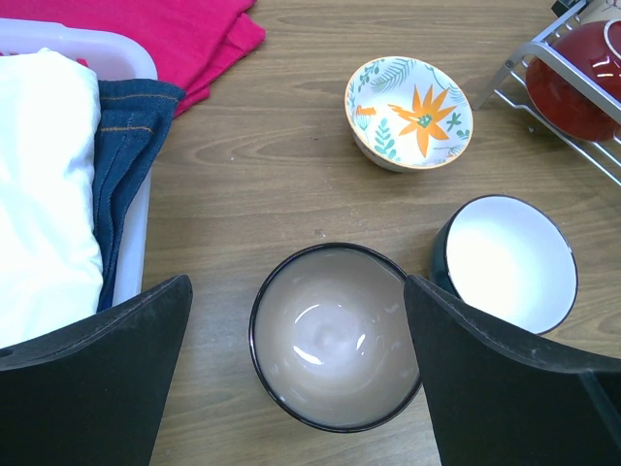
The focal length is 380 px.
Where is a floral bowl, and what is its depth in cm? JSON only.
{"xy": [412, 112], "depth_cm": 38.2}
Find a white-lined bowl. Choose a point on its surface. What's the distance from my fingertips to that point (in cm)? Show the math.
Where the fingertips would meet: at (296, 285), depth ≈ 14.9 cm
White-lined bowl: at (509, 262), depth ≈ 33.2 cm
Forward = object depth - fingertip depth = 33.2 - 14.9 = 18.3 cm
Right of the fingertips ≈ 18.0 cm
Down from the fingertips ≈ 0.3 cm
Total distance = √(forward² + right² + down²) = √(18.3² + 18.0² + 0.3²) = 25.7 cm
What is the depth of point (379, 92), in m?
0.37
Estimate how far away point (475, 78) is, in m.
0.44
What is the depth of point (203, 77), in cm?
37.1
